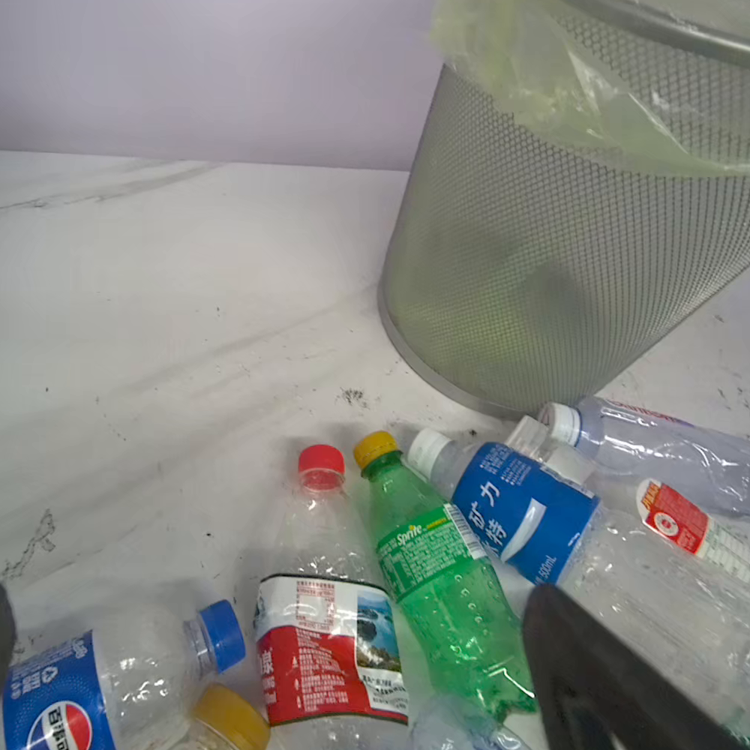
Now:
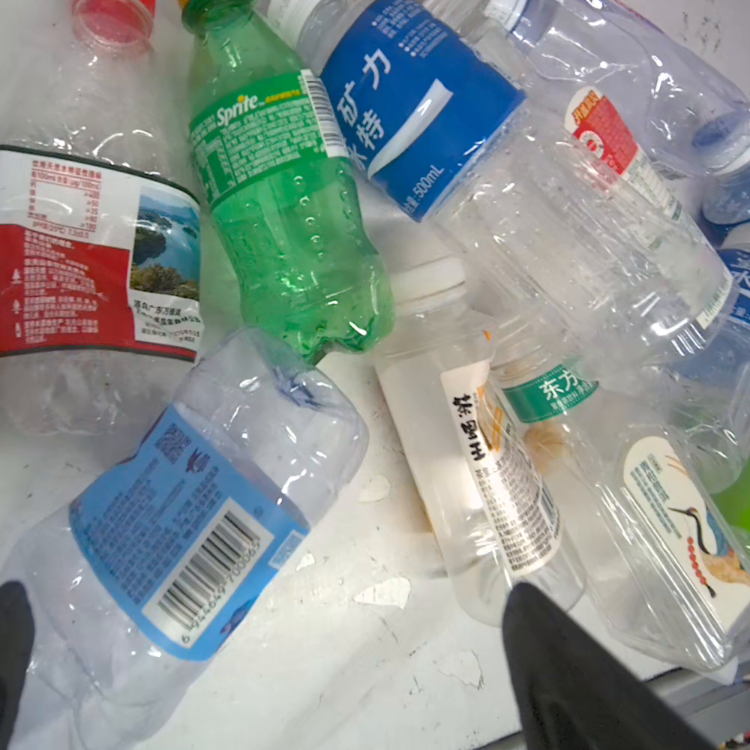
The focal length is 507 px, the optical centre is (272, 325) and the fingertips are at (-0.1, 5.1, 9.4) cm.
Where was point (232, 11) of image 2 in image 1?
[392, 470]
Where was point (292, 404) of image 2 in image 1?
out of view
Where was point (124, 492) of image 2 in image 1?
out of view
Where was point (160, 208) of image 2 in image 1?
[369, 604]
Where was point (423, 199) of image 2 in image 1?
[547, 578]
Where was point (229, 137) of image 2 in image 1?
[407, 552]
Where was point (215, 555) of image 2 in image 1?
out of view
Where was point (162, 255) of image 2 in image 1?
[375, 639]
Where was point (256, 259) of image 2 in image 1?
[434, 636]
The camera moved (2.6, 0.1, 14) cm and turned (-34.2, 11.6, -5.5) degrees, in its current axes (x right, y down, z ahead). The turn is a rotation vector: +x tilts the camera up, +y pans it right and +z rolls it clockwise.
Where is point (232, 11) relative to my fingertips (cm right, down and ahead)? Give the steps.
Same point in image 1: (392, 470)
Lens distortion: small, but non-square pixels can throw off triangulation
Depth ≈ 20.0 cm
Right of the camera ≈ -1.6 cm
Down from the camera ≈ -11.6 cm
From the fingertips = (right, down, depth) - fingertips = (-1.6, -11.6, 20.0) - (-0.1, 5.1, 9.4) = (-1.5, -16.7, 10.6) cm
Between the fingers? no
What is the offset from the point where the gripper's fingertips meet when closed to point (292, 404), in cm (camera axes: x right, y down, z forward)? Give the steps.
Same point in image 1: out of view, so can't triangulate
Depth ≈ 15.8 cm
Right of the camera ≈ 0.6 cm
Down from the camera ≈ 2.3 cm
From the fingertips = (right, down, depth) - fingertips = (0.6, 2.3, 15.8) - (-0.1, 5.1, 9.4) = (0.7, -2.8, 6.4) cm
Between the fingers? no
